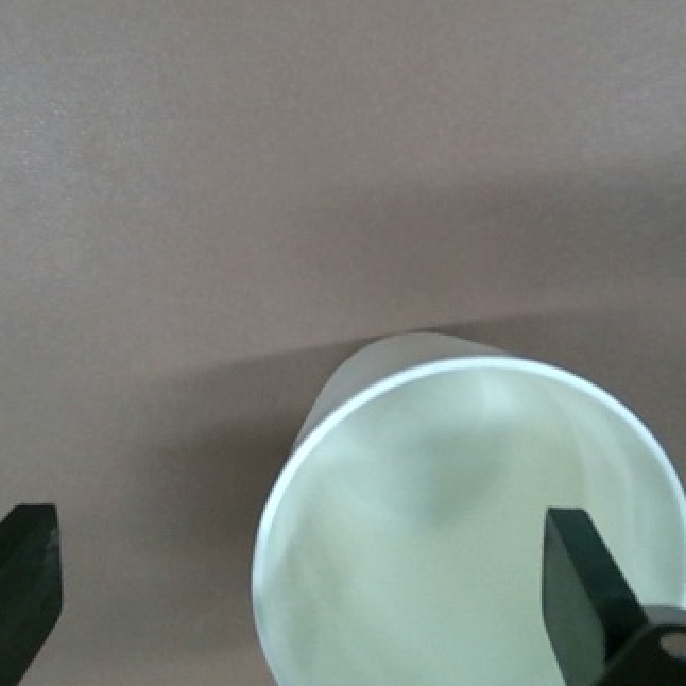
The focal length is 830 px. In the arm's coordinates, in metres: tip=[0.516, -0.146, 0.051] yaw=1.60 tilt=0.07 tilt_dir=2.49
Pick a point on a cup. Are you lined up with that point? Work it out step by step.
Cup: at (400, 536)
Where the gripper would land: (301, 554)
Offset right in the picture ≈ 0.024 m
Offset up in the picture ≈ -0.017 m, after correcting for the viewing angle (in raw pixels, the point is above the landing spot)
Picture right, in the arm's axes = (cos(yaw), sin(yaw)) = (cos(1.60), sin(1.60)) = (-0.029, 1.000)
Picture up, in the arm's axes = (-sin(yaw), cos(yaw)) = (-1.000, -0.029)
Move = offset right * picture right + offset up * picture up = 0.024 * (-0.029, 1.000) + (-0.017) * (-1.000, -0.029) = (0.016, 0.024) m
Target = tip + move = (0.516, -0.146) + (0.016, 0.024) = (0.532, -0.122) m
Distance to move = sqrt(0.016^2 + 0.024^2) = 0.029 m
Lined up (within 0.02 m)? 0.029 >= 0.02, so no
